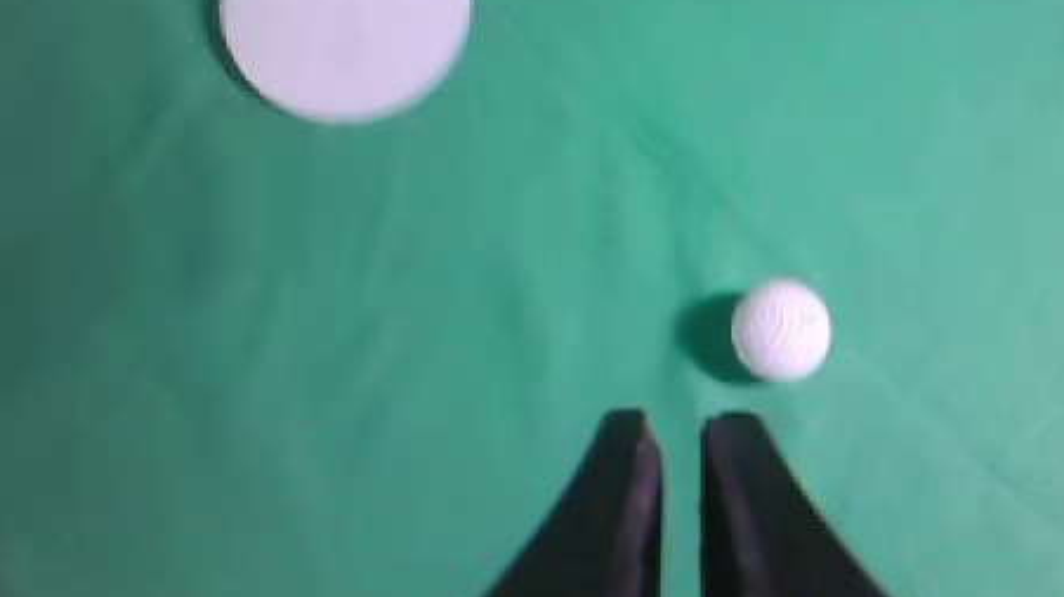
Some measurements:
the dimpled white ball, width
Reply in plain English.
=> It's about 0.039 meters across.
